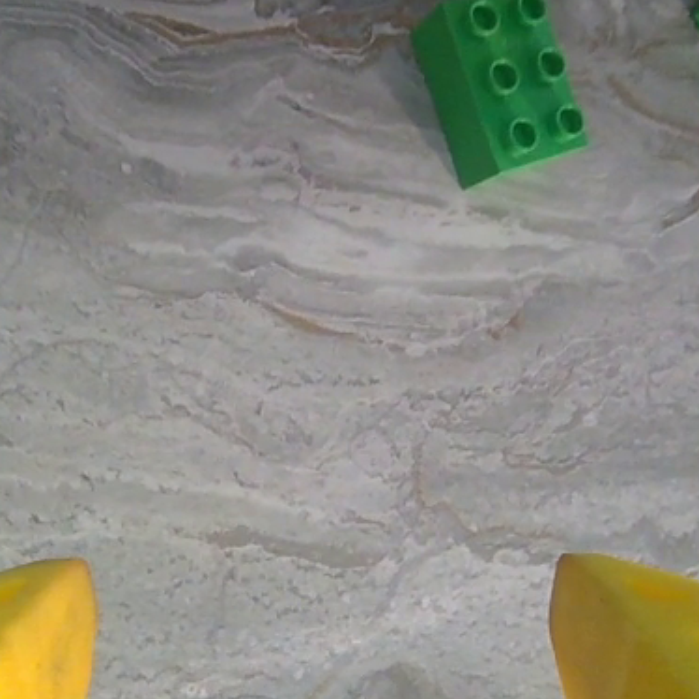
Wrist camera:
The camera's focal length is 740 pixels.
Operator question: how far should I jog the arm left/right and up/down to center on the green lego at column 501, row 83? right 1.9 in; up 1.8 in
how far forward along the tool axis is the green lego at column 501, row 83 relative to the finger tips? 5.3 in
